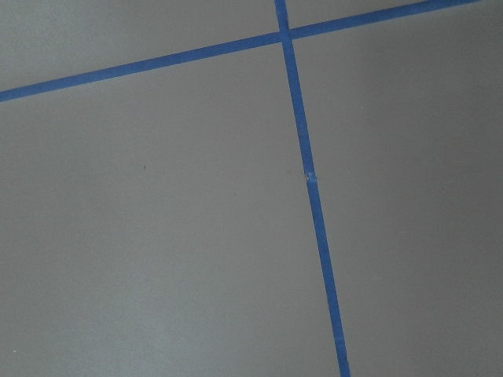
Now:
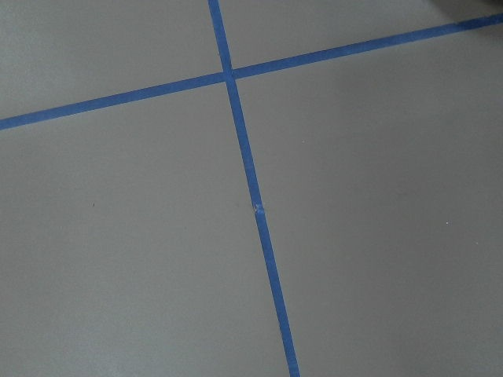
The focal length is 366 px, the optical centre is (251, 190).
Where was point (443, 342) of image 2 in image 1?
[500, 324]
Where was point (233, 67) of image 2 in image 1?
[290, 26]
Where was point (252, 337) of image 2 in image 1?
[299, 307]
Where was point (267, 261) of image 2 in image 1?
[317, 231]
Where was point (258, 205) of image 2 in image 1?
[311, 173]
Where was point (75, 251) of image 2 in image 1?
[126, 213]
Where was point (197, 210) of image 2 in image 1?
[247, 176]
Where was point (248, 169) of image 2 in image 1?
[302, 135]
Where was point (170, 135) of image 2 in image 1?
[222, 98]
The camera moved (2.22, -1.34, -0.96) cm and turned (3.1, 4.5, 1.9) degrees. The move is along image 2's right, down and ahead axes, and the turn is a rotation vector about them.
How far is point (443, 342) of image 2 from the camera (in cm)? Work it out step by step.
Same point in image 1: (500, 324)
Lens distortion: small
Without the rotation = (500, 324) rotated by (-3.1, -4.5, -1.9) degrees = (469, 332)
Shift in x = 469 − 443 = 26 px
Pixels from centre = 469 − 251 = 218 px
Depth = (focal length × move right − pixels from centre × move ahead) ÷ shift = (366 × 2.22 − 218 × (-0.96)) ÷ 26 = (812.52 − (-209.28)) ÷ 26 = 1021.8 ÷ 26 = 39.3 cm
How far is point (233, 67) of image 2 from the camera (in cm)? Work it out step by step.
Same point in image 1: (290, 26)
Lens distortion: small
Without the rotation = (290, 26) rotated by (-3.1, -4.5, -1.9) degrees = (256, 49)
Shift in x = 256 − 233 = 23 px
Pixels from centre = 256 − 251 = 5 px
Depth = (focal length × move right − pixels from centre × move ahead) ÷ shift = (366 × 2.22 − 5 × (-0.96)) ÷ 23 = (812.52 − (-4.8)) ÷ 23 = 817.32 ÷ 23 = 35.5 cm
